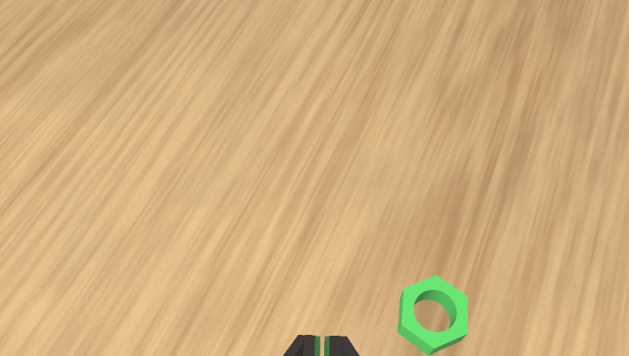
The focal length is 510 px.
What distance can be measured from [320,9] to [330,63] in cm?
3.3

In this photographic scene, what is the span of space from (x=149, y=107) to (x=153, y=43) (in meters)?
0.035

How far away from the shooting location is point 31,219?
7.12 inches

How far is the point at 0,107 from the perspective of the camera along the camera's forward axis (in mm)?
207

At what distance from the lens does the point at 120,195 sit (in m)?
0.185

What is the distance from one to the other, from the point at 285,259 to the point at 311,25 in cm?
10.9

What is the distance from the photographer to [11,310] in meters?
0.164

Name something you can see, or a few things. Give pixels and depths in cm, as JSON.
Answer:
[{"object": "nut", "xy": [444, 299], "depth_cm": 15.6}]

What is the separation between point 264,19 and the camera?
22.8 centimetres

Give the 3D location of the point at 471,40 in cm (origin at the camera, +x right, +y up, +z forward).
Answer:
(6.7, 5.9, 21.8)

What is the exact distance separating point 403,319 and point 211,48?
0.139 metres

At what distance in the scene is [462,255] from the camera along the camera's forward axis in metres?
0.169

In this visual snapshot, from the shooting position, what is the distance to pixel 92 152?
195mm

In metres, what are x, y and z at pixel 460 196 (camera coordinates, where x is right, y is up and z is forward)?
(0.052, -0.007, 0.181)

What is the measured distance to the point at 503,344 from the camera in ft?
0.507
